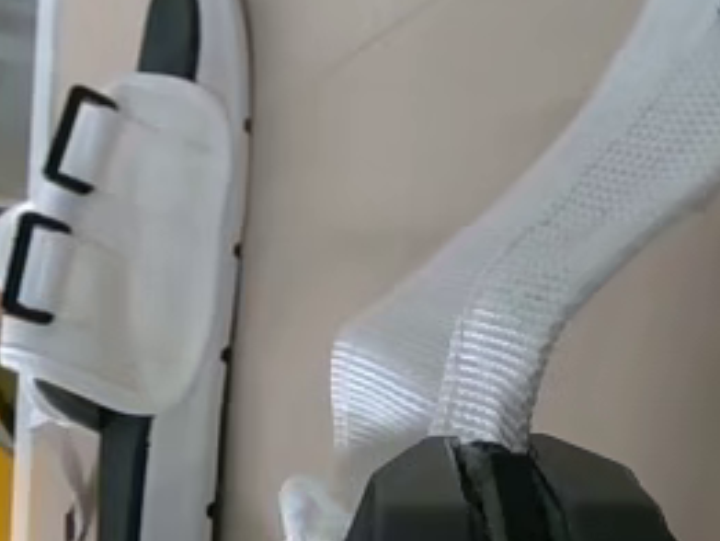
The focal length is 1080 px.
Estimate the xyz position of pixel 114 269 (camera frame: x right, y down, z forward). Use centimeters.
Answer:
(-7.6, 0.0, 34.1)

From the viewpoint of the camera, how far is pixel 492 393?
0.283 ft

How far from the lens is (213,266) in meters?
0.346

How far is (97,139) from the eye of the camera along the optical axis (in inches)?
13.45

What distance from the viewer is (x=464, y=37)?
0.226m

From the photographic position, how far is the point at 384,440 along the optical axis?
0.336ft

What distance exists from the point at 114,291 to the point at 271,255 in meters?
0.051

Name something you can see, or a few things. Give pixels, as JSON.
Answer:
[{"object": "strap", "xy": [616, 224]}]

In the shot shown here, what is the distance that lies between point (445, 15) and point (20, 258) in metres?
0.157

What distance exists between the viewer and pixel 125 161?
34.8cm

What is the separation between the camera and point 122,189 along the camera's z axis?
1.139 feet

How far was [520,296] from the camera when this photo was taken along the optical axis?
0.299 ft

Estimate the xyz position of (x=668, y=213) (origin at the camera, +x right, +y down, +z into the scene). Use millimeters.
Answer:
(27, -5, 95)

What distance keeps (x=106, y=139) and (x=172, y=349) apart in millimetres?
68

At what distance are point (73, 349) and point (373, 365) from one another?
240 millimetres
